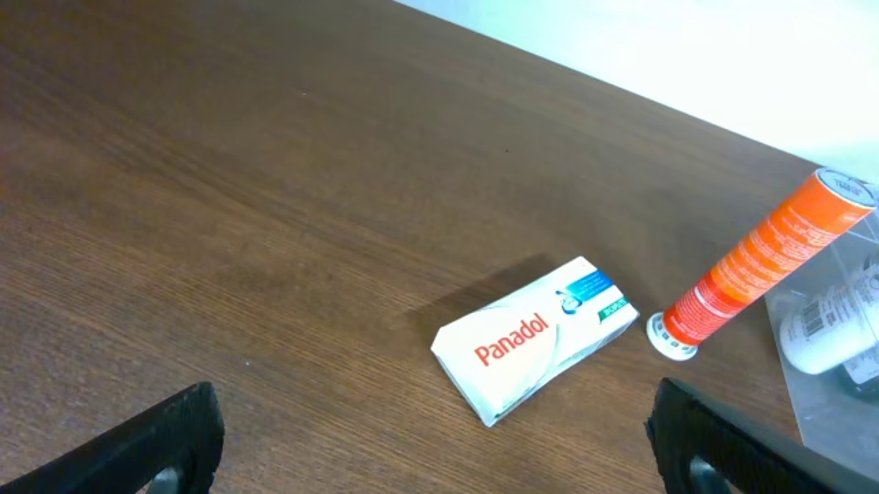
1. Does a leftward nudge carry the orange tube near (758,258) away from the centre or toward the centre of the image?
Toward the centre
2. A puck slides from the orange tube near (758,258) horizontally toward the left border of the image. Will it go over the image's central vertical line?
Yes
